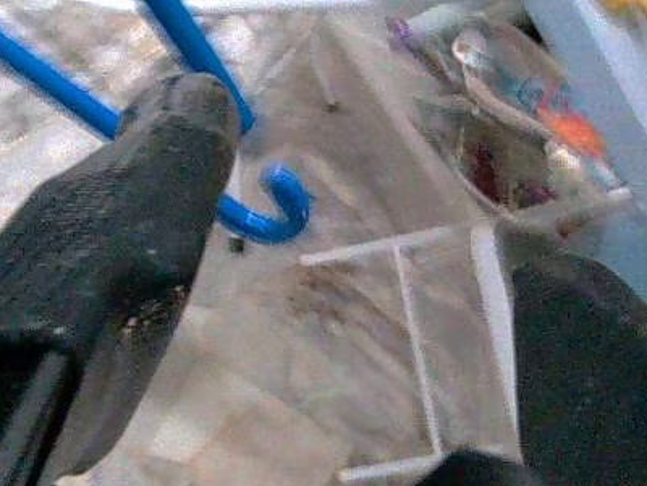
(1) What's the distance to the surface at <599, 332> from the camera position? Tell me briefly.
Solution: Its depth is about 8.1 centimeters.
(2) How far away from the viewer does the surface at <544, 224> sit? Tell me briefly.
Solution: Roughly 106.7 centimeters from the viewpoint.
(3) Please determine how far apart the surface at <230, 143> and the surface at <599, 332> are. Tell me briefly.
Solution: Straight line: 5.5 centimeters.
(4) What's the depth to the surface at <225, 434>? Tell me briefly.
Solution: Roughly 98.7 centimeters.
